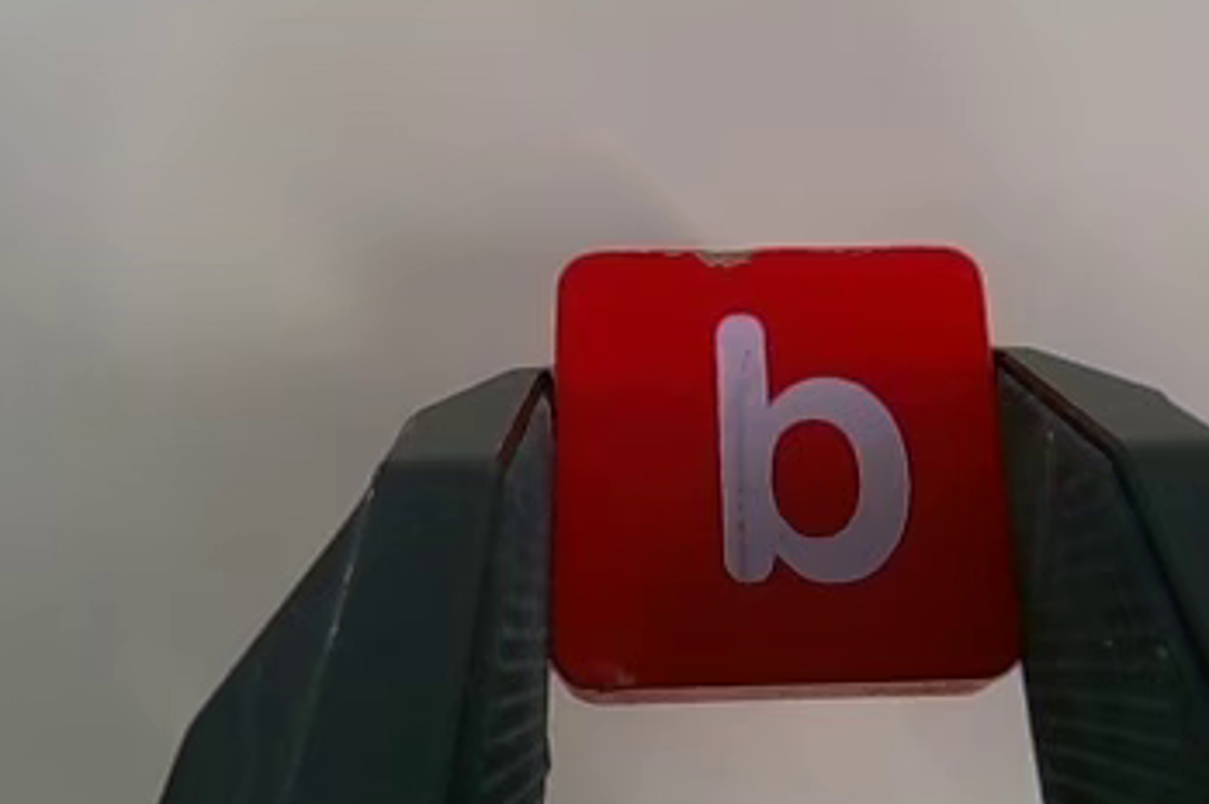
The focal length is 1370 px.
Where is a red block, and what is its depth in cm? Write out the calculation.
Position in the image: (781, 493)
Opposite edges: (786, 251), (786, 691)
Size in the image = 691 − 251 = 440 px
Physical size ≈ 3.1 cm
Depth = focal length × physical size / size in the image = 1370 × 3.1 / 440 = 9.7 cm
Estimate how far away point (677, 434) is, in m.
0.095
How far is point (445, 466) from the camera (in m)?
0.076
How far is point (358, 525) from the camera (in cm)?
7.2
